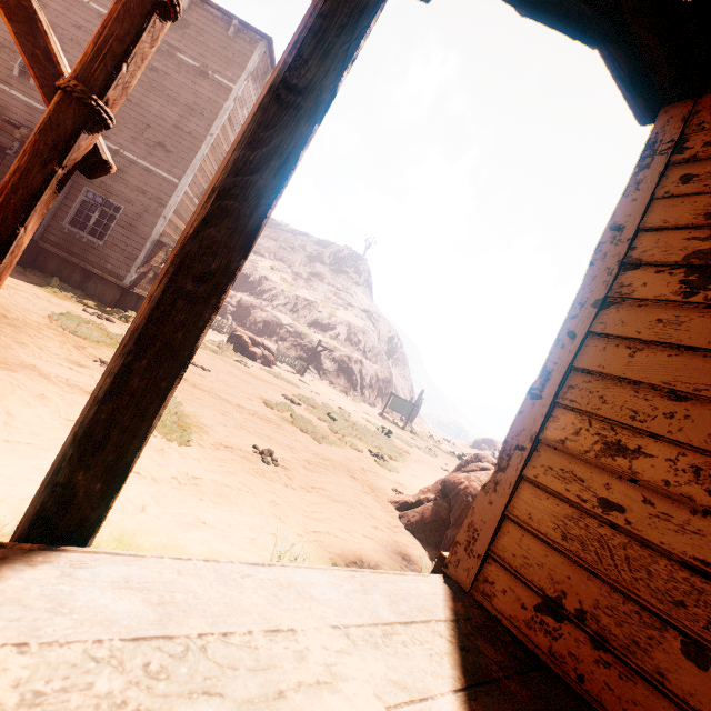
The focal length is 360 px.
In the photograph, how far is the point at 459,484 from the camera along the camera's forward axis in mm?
5473

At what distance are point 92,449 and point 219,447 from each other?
4.48 metres

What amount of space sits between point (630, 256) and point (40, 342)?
290 inches

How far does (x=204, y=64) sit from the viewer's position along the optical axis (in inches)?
496

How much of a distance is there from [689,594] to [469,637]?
0.81 m

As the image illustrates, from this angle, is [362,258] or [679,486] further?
[362,258]

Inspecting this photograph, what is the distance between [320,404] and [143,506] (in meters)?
12.3

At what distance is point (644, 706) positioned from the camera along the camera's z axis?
4.14ft

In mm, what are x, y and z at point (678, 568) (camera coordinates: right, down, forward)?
(1220, 804, 1344)

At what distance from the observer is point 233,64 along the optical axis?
12719 mm

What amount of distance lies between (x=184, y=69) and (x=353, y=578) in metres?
16.7

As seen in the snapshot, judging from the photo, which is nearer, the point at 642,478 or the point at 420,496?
the point at 642,478

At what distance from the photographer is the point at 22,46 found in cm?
159

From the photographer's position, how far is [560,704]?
125cm

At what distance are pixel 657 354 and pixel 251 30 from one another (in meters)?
16.8

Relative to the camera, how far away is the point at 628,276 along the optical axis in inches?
74.8

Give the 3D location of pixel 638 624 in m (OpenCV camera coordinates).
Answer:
(1.08, 1.03, 1.35)

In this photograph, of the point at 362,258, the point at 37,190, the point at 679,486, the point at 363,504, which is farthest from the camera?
the point at 362,258

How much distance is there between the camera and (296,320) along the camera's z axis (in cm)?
3519

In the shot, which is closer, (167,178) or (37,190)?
(37,190)

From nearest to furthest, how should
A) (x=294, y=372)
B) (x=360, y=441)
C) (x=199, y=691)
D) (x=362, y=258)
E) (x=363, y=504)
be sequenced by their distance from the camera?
(x=199, y=691)
(x=363, y=504)
(x=360, y=441)
(x=294, y=372)
(x=362, y=258)

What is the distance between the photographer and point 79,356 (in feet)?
19.3

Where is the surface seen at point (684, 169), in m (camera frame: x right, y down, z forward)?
(1.78, -1.00, 1.92)
